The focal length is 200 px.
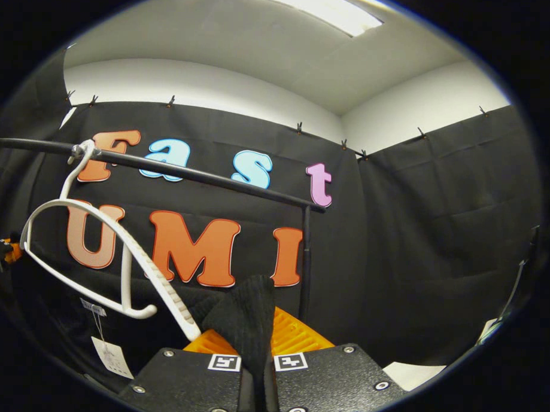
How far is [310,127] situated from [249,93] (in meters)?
0.828

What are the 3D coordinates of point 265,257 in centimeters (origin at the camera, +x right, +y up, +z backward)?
(-4.2, -27.5, -87.1)

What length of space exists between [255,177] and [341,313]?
1.035 meters

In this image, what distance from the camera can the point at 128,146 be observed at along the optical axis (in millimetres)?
697

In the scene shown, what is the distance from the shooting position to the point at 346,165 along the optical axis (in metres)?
1.298

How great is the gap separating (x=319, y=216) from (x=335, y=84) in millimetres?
2123

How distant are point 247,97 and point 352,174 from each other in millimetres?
1416

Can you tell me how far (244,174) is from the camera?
922 mm

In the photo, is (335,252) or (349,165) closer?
(335,252)

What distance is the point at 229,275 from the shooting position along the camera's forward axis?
2.561 ft

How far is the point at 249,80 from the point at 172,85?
928 mm

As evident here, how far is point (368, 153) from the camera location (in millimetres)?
1463

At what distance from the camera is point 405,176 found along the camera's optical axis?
3.519ft

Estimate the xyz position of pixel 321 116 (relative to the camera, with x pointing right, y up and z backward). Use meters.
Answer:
(0.646, 1.348, -2.262)

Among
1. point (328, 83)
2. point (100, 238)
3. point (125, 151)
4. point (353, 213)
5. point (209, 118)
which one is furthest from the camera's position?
point (328, 83)

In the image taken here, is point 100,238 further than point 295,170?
No

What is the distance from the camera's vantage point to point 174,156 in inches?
30.91

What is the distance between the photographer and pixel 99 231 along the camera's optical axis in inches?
22.20

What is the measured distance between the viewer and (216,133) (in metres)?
0.918

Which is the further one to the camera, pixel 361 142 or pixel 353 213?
pixel 361 142

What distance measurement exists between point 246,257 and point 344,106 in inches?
103.16

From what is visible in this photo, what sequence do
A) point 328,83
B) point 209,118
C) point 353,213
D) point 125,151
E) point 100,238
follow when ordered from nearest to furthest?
point 100,238, point 125,151, point 209,118, point 353,213, point 328,83

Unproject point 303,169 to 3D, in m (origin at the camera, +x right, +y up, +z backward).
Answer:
(0.173, 0.245, -1.108)
